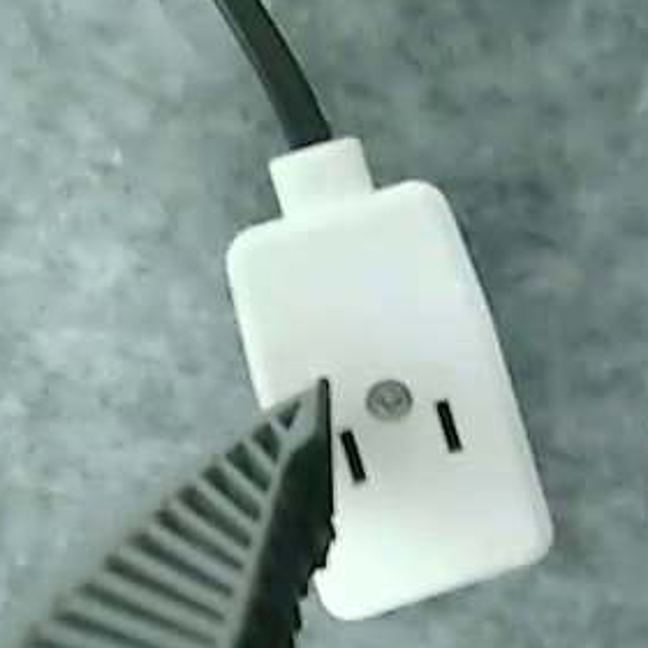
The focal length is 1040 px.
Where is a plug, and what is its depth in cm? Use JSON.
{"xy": [355, 290], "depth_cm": 12.3}
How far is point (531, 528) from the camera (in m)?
0.121
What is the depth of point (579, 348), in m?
0.143
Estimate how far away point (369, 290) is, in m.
0.123
